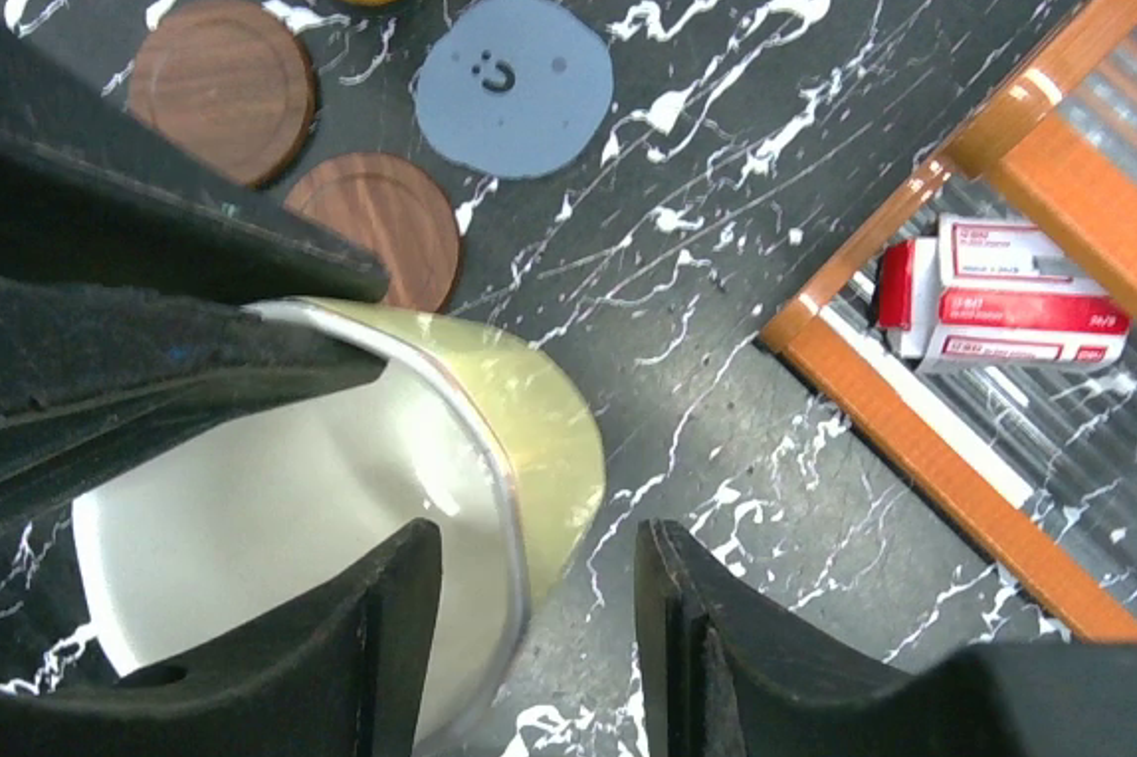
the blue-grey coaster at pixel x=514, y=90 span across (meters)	0.082
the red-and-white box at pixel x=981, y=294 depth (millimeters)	296
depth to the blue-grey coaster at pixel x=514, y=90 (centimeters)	34.9
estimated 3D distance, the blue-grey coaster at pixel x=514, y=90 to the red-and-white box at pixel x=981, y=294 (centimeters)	21.6
